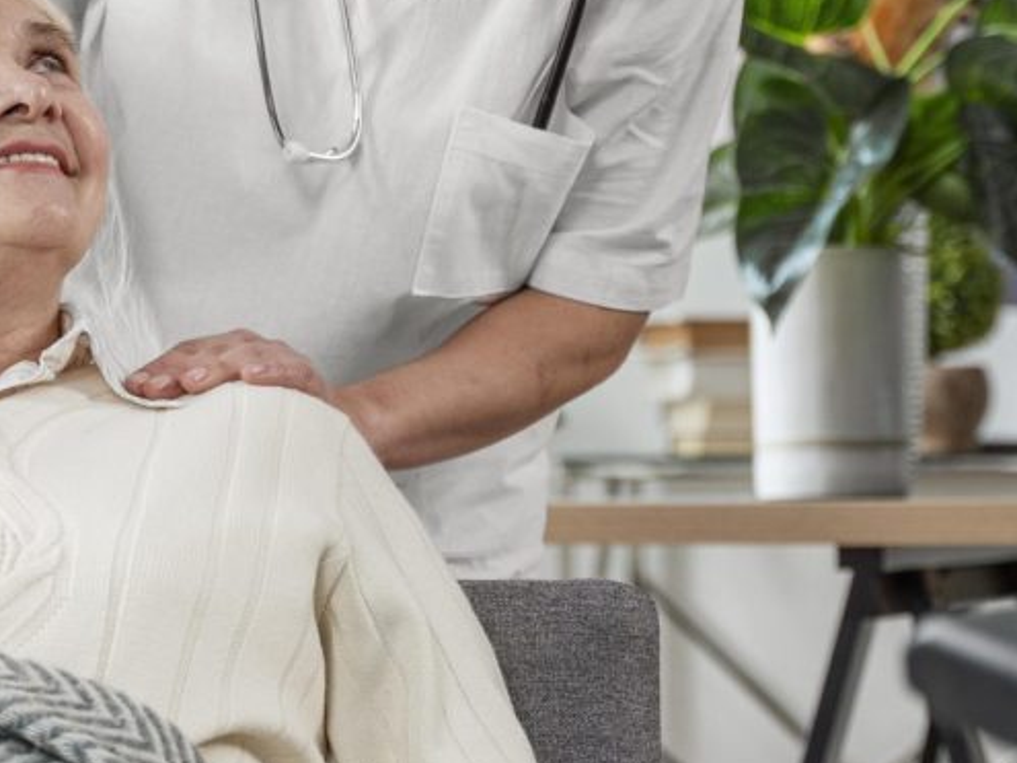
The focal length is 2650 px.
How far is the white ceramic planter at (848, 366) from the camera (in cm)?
263.3
